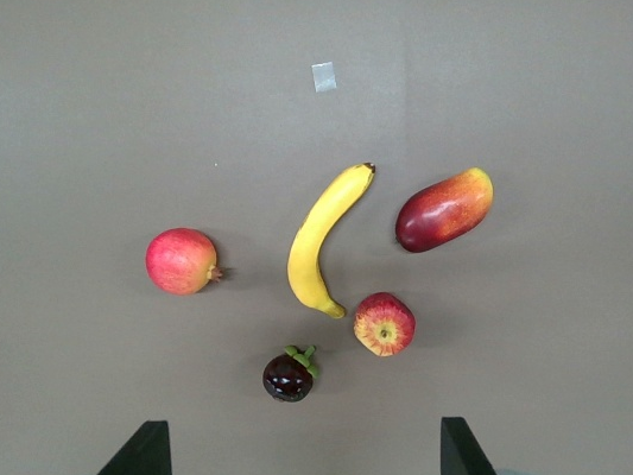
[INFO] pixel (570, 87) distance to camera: 0.51 m.
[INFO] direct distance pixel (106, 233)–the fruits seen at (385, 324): 0.36 m.
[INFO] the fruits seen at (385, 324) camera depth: 0.51 m.
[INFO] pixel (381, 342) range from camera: 0.51 m.
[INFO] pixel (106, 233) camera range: 0.58 m.
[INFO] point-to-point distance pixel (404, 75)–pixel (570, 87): 0.19 m.
